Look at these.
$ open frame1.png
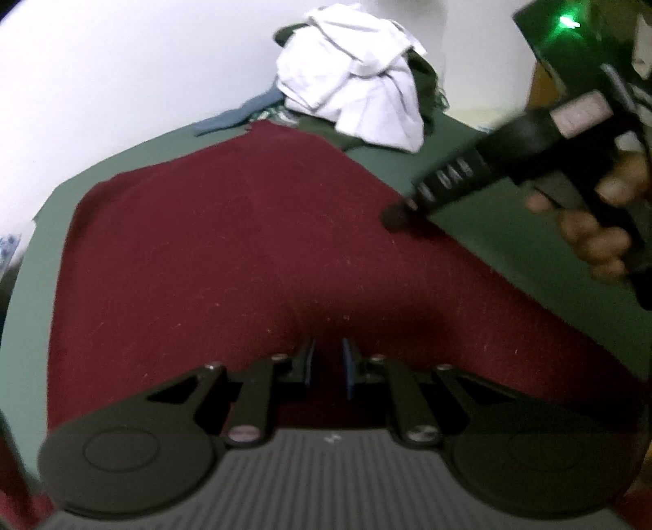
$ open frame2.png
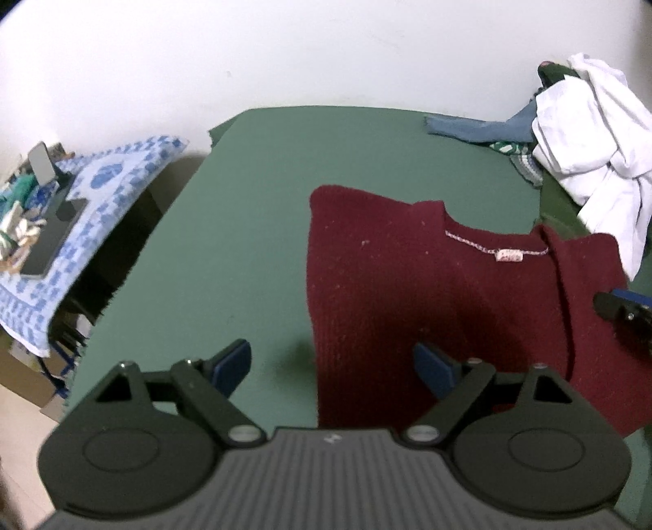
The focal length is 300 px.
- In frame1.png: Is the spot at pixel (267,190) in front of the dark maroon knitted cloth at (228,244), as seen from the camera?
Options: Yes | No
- No
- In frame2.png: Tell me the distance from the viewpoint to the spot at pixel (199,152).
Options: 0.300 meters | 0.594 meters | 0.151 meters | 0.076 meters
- 0.594 meters
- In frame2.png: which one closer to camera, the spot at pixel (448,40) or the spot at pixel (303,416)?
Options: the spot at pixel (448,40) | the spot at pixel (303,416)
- the spot at pixel (303,416)
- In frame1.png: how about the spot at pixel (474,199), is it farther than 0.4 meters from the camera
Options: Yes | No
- No
